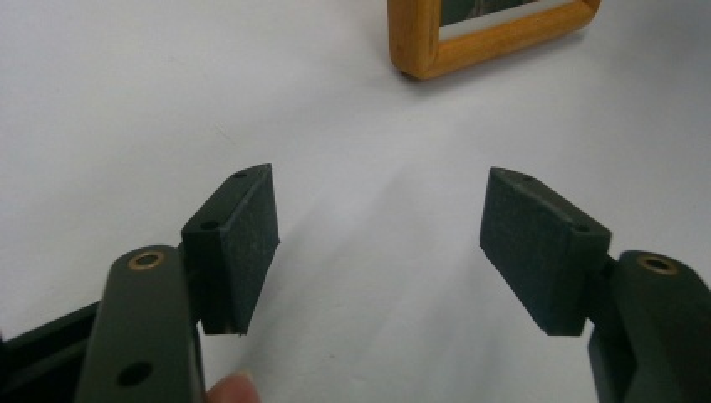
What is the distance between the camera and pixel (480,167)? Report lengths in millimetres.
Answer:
152 millimetres.
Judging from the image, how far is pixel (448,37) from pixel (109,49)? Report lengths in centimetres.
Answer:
14.7 centimetres.
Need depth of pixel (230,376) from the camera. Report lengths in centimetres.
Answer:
10.1 centimetres.
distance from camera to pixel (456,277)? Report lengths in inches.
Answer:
5.0 inches.
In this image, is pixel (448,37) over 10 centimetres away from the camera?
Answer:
Yes.
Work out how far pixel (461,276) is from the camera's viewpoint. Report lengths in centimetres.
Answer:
12.7 centimetres.
